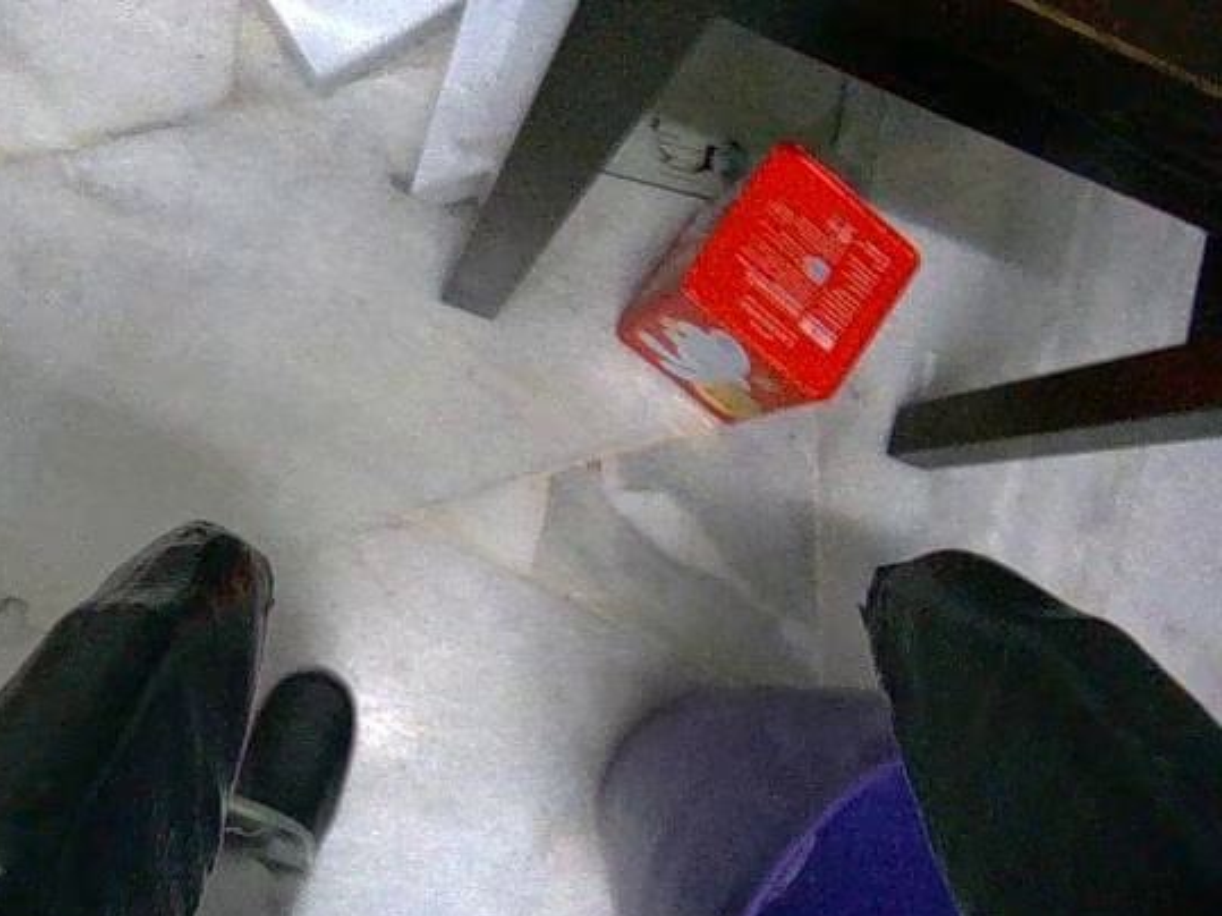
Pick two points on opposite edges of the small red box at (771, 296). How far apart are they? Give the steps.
Real size ≈ 15.5 cm
Opposite edges: (694, 394), (853, 193)
Apparent size = √((853 - 694)² + (394 - 193)²) = 256 px
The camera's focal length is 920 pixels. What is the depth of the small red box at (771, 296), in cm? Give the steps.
Depth = focal length × real size / apparent size = 920 × 15.5 / 256 = 55.7 cm
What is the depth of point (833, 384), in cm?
52.9
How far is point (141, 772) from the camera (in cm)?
6.7
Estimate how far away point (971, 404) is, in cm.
59.2
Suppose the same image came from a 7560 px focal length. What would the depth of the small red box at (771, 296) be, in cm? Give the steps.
Depth = focal length × real size / apparent size = 7560 × 15.5 / 256 = 457.7 cm
